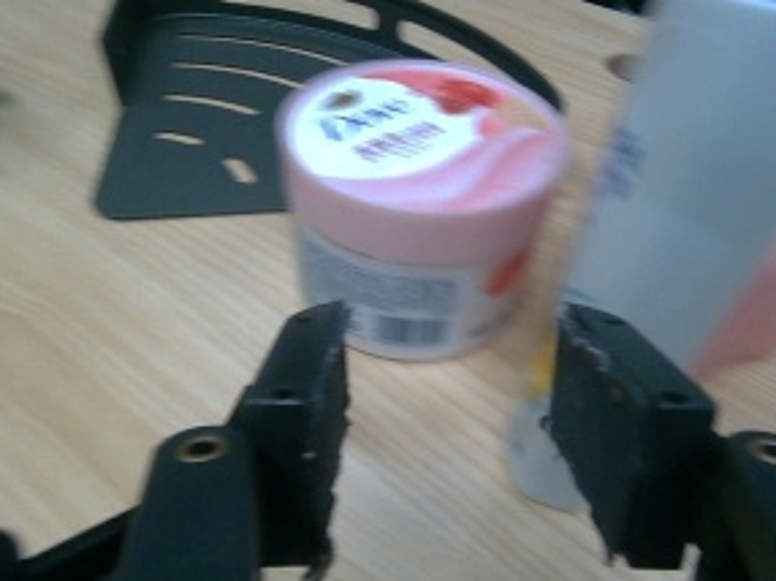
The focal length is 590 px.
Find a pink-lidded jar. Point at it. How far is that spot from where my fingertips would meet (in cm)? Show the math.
Where the fingertips would meet: pixel (438, 370), depth ~ 11.2 cm
Pink-lidded jar: pixel (424, 204), depth ~ 17.0 cm
Forward = object depth - fingertip depth = 17.0 - 11.2 = 5.8 cm
Right of the fingertips ~ 0.1 cm
Down from the fingertips ~ -4.3 cm
Distance = sqrt(forward**2 + right**2 + down**2) = sqrt(5.8**2 + 0.1**2 + (-4.3)**2) = 7.2 cm
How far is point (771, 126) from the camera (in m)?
0.091
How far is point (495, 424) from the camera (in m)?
0.205
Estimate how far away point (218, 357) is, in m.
0.218
